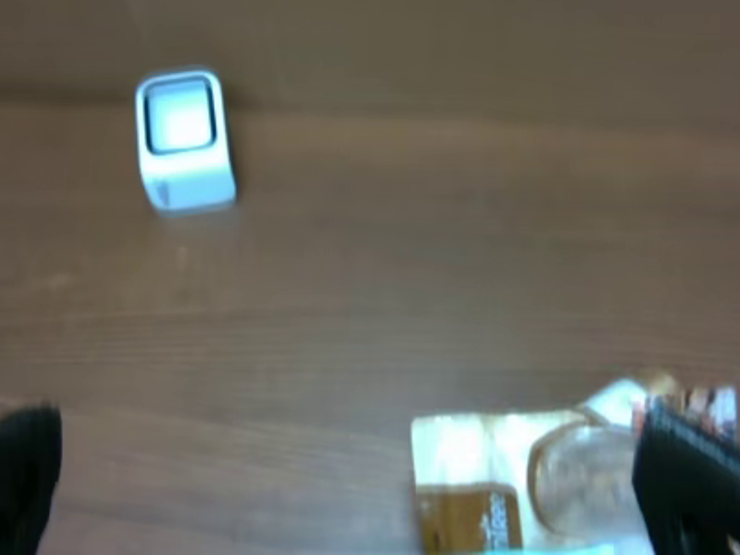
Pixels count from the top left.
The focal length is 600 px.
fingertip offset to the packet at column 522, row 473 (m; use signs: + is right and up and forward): [0.117, -0.245, 0.219]
